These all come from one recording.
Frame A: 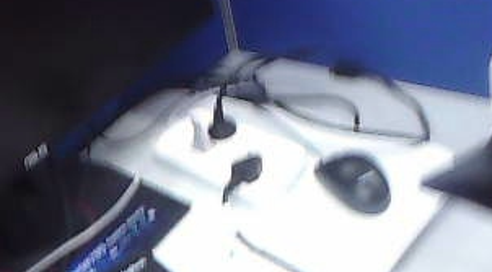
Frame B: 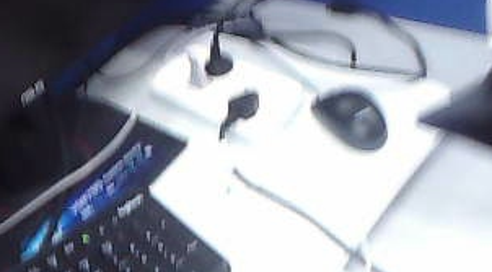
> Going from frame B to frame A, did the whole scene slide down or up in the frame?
down
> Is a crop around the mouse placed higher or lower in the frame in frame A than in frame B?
lower
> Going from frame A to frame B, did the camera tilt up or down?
down
